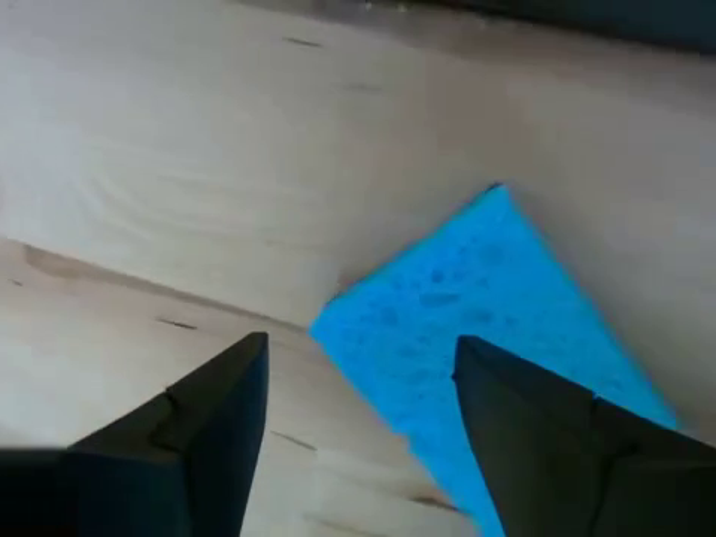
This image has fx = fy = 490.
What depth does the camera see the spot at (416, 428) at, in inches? 5.6
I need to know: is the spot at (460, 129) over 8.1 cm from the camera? Yes.
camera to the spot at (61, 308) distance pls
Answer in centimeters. 17.1
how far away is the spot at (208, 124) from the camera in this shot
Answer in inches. 5.4
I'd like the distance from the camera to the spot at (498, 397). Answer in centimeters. 8.5
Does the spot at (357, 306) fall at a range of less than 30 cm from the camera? Yes.
